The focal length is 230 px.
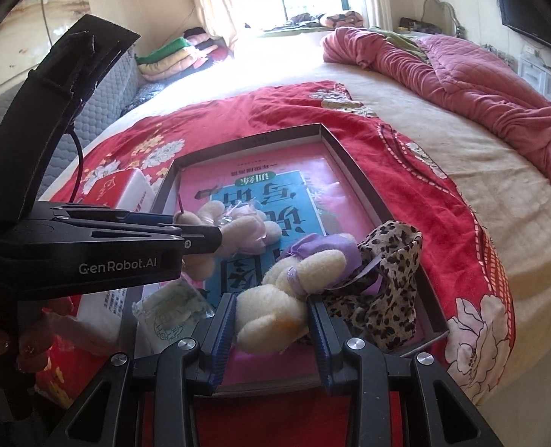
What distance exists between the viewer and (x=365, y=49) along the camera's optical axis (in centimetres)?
66.3

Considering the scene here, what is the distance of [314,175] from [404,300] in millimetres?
189

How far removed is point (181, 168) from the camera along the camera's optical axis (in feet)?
1.066

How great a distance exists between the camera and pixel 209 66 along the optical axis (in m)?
1.576

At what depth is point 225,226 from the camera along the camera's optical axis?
17.2 cm

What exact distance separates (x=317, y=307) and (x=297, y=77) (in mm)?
813

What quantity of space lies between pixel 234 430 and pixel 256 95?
65.9 cm

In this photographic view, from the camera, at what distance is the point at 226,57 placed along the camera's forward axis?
6.473 feet

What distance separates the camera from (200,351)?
2.85 inches

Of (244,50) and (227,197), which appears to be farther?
(244,50)

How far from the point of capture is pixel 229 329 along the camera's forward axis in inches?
3.75

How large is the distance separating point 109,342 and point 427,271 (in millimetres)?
254

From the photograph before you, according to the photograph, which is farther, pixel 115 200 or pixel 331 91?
pixel 331 91

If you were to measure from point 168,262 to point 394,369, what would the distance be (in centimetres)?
9.8

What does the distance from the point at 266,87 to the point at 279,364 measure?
67.9cm

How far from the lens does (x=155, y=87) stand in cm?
133.0

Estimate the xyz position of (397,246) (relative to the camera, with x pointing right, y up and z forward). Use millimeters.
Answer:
(79, -14, 136)

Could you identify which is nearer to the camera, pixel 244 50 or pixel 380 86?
pixel 380 86

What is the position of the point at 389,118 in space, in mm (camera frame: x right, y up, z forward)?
(221, 207, 382)

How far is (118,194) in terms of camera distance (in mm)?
189

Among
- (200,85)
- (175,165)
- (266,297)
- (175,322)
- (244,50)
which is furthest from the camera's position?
(244,50)

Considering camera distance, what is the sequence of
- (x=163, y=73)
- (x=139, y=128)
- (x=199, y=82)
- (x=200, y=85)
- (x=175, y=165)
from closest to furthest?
(x=175, y=165)
(x=139, y=128)
(x=200, y=85)
(x=199, y=82)
(x=163, y=73)

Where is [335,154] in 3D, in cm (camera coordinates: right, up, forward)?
(7.6, 8.9, 28.5)
